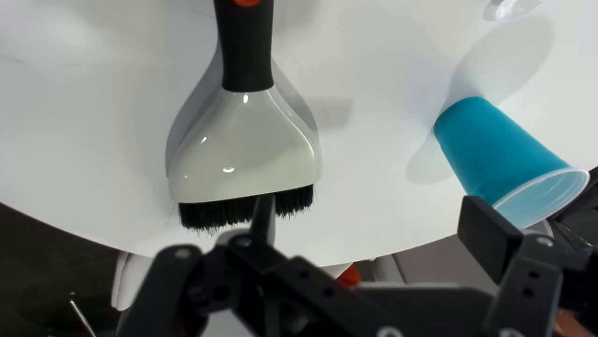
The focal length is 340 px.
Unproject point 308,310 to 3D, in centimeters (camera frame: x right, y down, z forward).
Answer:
(0.2, 3.3, 8.1)

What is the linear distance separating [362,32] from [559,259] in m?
0.21

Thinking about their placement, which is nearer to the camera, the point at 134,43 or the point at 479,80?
the point at 134,43

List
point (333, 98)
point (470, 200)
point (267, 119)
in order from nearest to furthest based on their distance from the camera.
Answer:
point (470, 200)
point (267, 119)
point (333, 98)

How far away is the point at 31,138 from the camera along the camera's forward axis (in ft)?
0.83

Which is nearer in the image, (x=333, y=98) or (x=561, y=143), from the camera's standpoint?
(x=333, y=98)

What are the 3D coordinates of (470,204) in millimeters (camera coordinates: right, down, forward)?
(73, 15, 150)

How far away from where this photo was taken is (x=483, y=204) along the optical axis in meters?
0.14

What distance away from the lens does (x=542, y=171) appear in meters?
0.27

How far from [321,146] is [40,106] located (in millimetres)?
231

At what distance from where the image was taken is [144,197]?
13.12 inches

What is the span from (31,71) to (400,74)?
27.5 cm

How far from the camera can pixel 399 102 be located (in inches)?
13.03

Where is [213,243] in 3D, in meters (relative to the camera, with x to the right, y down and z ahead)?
(-0.110, 0.092, 0.429)

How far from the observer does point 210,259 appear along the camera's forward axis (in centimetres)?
11.3

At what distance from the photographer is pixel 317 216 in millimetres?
447

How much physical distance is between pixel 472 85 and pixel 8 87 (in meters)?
0.38

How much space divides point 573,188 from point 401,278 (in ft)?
2.85

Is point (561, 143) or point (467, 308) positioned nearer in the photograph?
point (467, 308)

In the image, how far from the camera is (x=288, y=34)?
247mm

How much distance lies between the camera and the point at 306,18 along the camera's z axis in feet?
0.79

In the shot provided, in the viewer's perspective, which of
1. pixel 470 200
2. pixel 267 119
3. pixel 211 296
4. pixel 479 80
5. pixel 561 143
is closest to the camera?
pixel 211 296

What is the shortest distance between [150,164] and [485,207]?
267mm
